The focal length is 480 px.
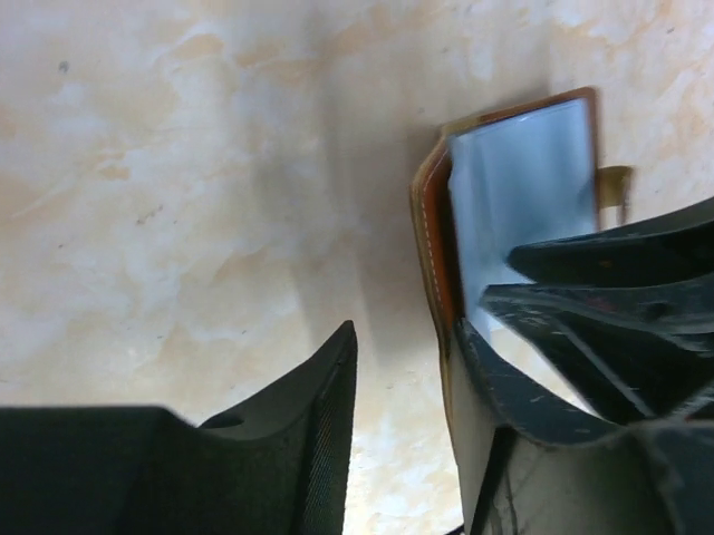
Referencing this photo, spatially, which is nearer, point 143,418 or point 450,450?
point 143,418

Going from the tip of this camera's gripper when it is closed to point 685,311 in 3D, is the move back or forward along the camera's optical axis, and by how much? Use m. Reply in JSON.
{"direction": "back", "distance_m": 0.025}

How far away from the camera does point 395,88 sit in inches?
7.23

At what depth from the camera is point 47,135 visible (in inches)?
5.51

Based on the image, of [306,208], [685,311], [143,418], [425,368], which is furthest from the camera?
[425,368]

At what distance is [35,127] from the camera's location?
0.139 metres

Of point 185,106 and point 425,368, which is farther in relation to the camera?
point 425,368

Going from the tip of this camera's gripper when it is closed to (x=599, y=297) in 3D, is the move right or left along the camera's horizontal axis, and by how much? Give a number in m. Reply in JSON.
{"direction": "right", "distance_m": 0.065}

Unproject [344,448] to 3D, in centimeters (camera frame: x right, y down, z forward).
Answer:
(-0.3, 4.7, 12.6)

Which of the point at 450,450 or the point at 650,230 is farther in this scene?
the point at 450,450

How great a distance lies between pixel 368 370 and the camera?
21.2 cm

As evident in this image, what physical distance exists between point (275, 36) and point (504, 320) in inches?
5.36

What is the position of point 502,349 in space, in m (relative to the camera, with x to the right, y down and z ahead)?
(0.078, 0.044, 0.250)

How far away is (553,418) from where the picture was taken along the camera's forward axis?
7.3 centimetres

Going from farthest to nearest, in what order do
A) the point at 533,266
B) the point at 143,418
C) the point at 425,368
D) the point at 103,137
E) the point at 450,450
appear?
the point at 450,450, the point at 425,368, the point at 533,266, the point at 103,137, the point at 143,418

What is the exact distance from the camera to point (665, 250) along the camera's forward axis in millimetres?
158

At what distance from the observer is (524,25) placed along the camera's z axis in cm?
20.4

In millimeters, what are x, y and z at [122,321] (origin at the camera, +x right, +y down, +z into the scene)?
(-74, 17, 161)

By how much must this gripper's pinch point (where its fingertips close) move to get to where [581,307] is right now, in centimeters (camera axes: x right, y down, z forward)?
(6.1, -0.6, 0.8)

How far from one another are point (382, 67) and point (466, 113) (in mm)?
44

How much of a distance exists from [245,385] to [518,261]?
0.410 ft

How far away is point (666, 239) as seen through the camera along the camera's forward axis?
0.156 metres

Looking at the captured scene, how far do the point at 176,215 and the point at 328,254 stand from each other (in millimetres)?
56

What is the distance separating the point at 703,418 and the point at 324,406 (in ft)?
0.377

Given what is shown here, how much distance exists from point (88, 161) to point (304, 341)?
0.095 metres

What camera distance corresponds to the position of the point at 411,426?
0.232 m

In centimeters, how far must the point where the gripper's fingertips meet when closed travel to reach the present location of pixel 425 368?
8.6
